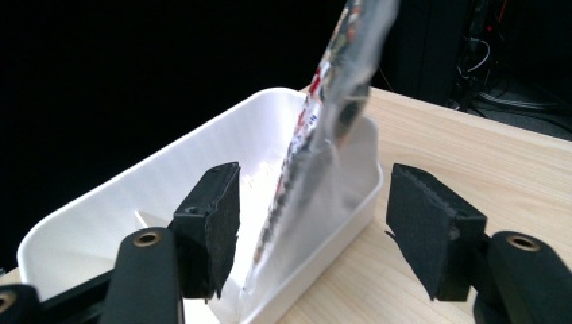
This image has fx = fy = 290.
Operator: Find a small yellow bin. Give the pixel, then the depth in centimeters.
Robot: Not in frame.
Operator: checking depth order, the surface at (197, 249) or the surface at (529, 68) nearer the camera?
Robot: The surface at (197, 249).
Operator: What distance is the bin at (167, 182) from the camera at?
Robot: 26.3 centimeters.
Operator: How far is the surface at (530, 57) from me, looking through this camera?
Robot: 130.8 centimeters.
